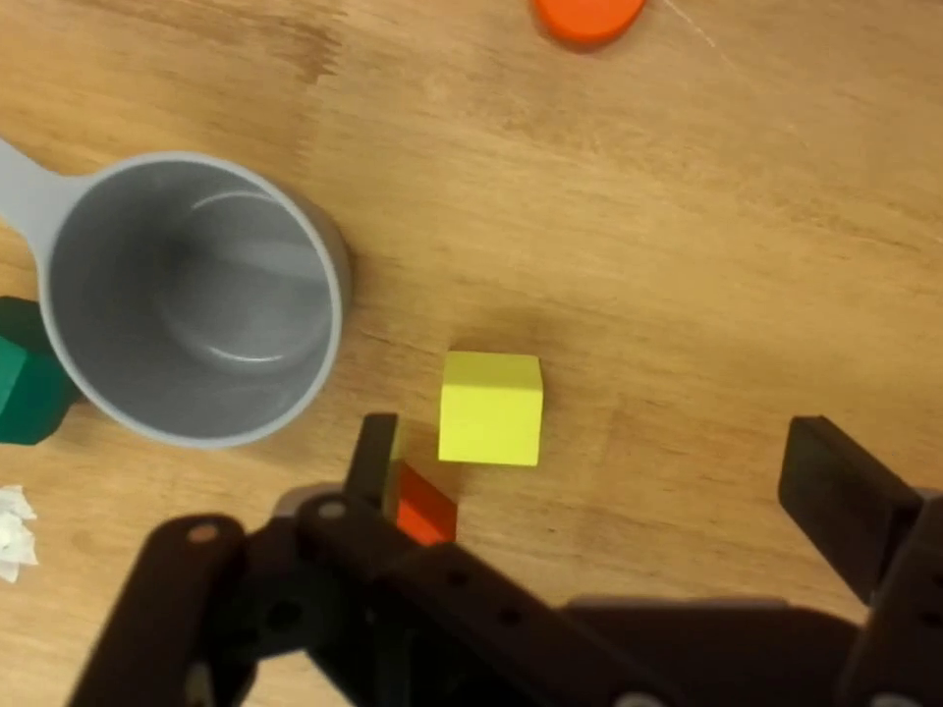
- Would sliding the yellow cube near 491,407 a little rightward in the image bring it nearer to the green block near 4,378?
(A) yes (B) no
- (B)
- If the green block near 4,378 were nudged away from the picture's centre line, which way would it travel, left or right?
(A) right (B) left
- (B)
